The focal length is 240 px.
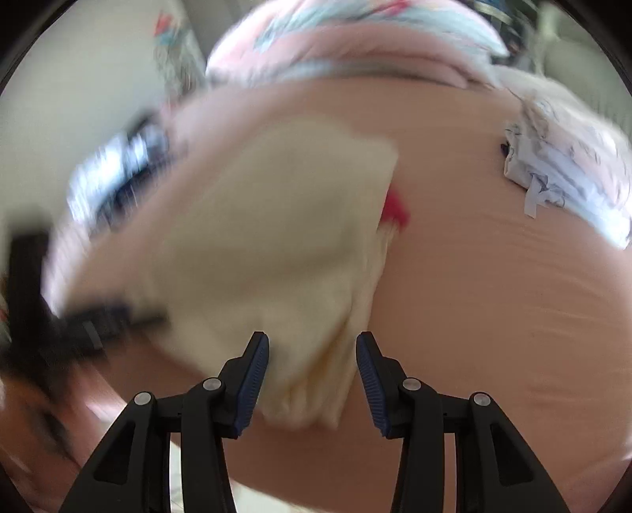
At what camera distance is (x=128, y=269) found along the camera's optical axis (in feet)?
0.891

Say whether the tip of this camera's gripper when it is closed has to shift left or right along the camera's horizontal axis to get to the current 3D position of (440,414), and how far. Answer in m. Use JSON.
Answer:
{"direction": "right", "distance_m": 0.036}

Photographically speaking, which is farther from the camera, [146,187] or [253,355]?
[146,187]

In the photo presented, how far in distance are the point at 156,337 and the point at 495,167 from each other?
0.441m

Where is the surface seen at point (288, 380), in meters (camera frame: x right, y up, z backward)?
(-0.015, -0.059, -0.123)

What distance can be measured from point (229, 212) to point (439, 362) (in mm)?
191

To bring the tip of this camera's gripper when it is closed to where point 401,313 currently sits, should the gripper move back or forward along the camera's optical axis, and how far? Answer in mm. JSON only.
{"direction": "forward", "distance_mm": 45}

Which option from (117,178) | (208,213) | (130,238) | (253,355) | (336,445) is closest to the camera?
(253,355)

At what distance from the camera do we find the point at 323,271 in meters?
0.149

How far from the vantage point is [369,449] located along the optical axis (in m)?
0.127

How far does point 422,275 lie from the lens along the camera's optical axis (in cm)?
18.7

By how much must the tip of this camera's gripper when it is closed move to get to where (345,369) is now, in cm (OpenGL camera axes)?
(1.6, -2.1, -0.7)

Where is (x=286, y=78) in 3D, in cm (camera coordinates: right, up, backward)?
(-10.2, 67.2, -64.4)

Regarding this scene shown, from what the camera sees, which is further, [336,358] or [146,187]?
[146,187]

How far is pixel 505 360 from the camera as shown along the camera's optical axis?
0.134m

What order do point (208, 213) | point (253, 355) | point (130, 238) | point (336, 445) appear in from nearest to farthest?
point (253, 355)
point (336, 445)
point (208, 213)
point (130, 238)

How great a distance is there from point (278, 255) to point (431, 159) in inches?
9.74

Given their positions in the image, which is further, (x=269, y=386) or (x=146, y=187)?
(x=146, y=187)

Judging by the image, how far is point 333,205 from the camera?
0.510 ft

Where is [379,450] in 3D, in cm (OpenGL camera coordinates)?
(4.2, -11.6, -12.5)

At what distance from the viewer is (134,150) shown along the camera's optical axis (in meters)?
0.510

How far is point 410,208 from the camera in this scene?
0.750 feet

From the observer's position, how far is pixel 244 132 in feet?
1.362

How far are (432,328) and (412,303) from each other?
0.025 meters

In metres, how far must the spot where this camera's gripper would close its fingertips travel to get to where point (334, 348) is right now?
0.012

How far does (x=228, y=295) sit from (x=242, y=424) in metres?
0.106

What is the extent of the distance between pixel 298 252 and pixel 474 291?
0.473 ft
